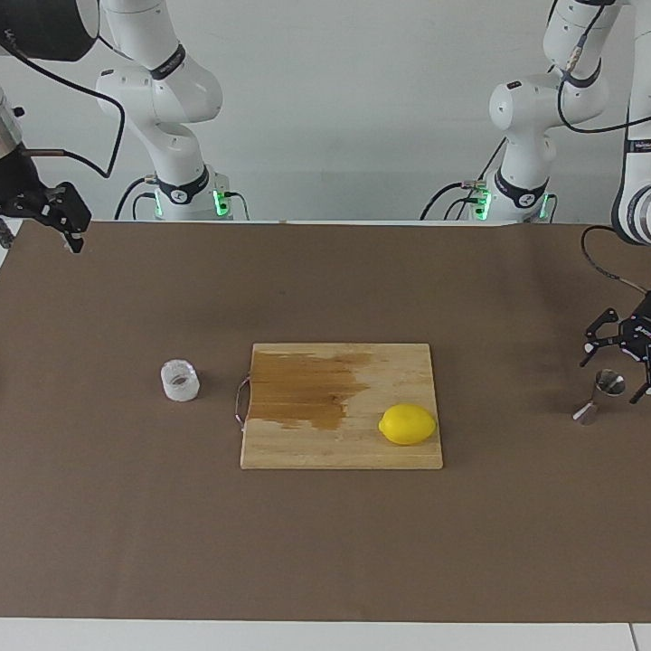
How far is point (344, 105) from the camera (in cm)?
171.0
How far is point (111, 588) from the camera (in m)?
0.800
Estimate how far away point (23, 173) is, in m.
0.607
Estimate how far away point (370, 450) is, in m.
0.908
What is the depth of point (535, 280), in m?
1.145
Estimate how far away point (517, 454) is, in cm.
92.7
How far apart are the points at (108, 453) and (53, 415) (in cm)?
13.2
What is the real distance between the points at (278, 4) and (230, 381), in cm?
105.7
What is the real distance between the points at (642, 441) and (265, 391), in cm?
65.0
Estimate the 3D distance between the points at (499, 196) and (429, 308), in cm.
41.7
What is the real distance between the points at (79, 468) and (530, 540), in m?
0.722
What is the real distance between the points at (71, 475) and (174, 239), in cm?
53.8
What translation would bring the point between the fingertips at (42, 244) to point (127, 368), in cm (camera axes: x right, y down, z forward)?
-0.2, 18.5, 29.3
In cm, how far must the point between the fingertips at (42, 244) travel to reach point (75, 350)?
36.6
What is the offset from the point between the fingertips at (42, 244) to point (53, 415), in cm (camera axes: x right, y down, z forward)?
-10.8, 26.1, 23.4
